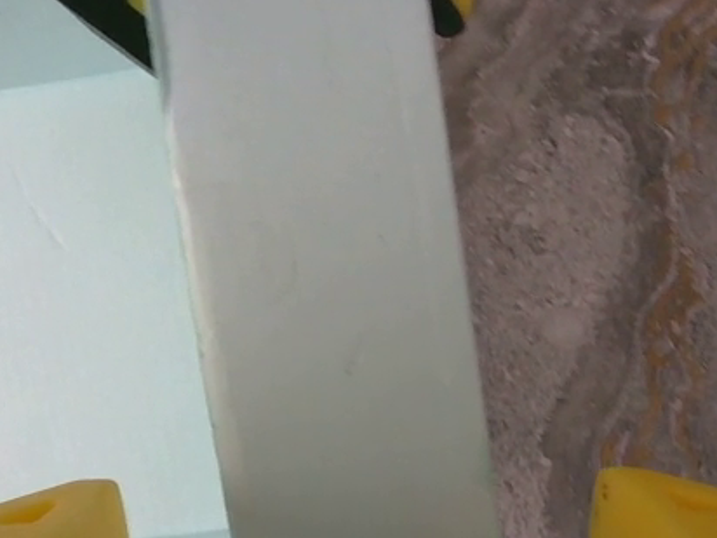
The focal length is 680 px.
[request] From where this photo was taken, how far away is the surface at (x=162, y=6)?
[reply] about 0.079 m
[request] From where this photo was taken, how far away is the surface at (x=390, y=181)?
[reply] about 0.082 m
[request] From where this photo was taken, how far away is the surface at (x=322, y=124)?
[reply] about 0.081 m
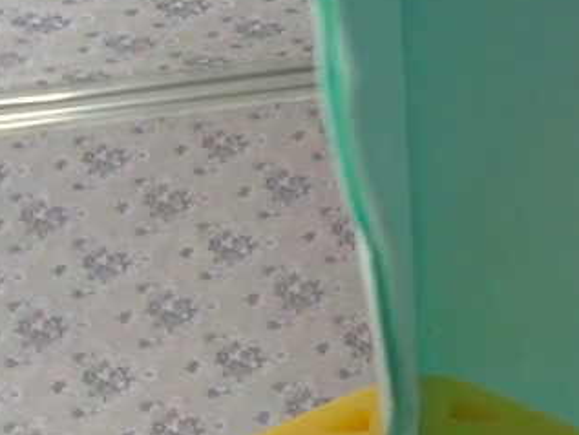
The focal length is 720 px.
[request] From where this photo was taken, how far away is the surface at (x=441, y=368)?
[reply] about 0.151 m
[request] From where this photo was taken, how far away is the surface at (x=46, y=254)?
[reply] about 0.785 m
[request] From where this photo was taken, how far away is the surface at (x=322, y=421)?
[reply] about 0.082 m
